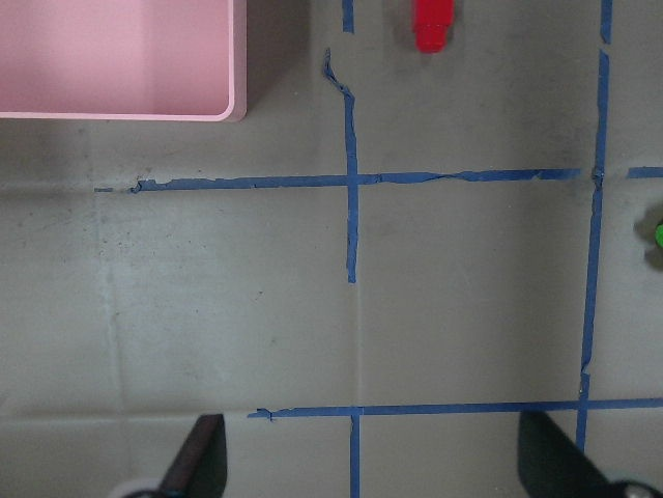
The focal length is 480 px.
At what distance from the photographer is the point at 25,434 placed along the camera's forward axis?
50.4 cm

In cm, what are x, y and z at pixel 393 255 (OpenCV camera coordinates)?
(5.5, 1.0, 47.5)

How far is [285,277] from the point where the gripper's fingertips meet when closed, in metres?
0.326

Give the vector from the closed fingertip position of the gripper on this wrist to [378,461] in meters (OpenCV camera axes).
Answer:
(0.033, 0.170, 0.351)

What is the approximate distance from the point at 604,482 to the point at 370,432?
420mm

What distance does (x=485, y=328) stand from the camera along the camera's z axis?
0.487 m

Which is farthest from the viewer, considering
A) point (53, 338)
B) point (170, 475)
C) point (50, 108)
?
point (53, 338)

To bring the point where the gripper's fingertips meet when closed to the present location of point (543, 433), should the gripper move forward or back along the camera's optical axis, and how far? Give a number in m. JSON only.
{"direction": "back", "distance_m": 0.030}

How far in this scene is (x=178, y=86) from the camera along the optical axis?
0.447 metres

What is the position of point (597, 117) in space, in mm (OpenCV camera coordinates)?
(247, -122, 454)

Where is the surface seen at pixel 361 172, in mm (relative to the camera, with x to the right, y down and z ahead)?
(22, -70, 462)

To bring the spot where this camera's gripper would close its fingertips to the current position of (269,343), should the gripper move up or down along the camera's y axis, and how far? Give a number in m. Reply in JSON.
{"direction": "down", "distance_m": 0.040}

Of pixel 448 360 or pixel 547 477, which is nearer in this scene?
pixel 547 477

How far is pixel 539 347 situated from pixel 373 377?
173 millimetres

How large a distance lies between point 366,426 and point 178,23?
437 millimetres

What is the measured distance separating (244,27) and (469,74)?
0.687 feet

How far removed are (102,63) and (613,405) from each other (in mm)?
613

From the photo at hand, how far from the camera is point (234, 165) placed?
0.460 m

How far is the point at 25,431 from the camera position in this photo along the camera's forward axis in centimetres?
50.3

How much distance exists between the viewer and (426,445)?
508mm

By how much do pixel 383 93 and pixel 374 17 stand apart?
0.069 m

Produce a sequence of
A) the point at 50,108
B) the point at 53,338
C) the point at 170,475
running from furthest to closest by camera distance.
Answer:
the point at 53,338
the point at 50,108
the point at 170,475

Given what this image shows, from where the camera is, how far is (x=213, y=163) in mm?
460

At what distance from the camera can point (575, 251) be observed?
1.558ft

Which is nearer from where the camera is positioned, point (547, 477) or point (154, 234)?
point (547, 477)

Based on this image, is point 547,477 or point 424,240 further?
point 424,240

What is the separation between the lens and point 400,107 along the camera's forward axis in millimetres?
452
